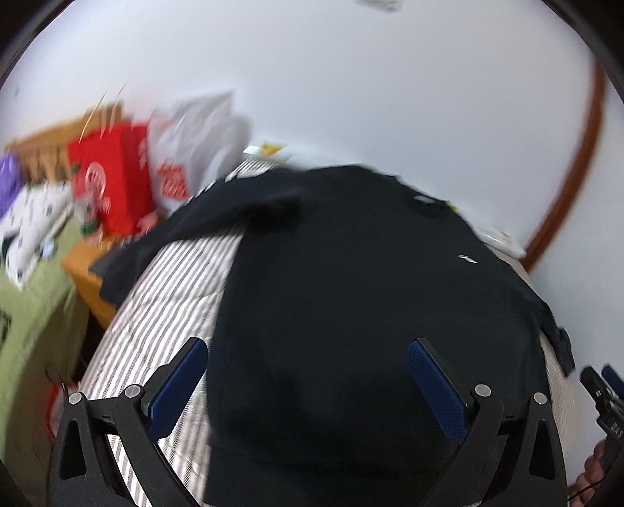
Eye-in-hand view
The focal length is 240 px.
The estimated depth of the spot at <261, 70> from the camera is 39.1 cm.
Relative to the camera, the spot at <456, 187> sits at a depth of 51.4 cm.
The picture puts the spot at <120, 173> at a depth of 37.2 cm.
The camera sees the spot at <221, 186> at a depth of 39.2 cm.
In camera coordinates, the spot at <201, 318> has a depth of 24.4 cm.
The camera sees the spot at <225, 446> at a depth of 14.8 cm.
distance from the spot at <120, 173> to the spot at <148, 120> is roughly 13.0 cm
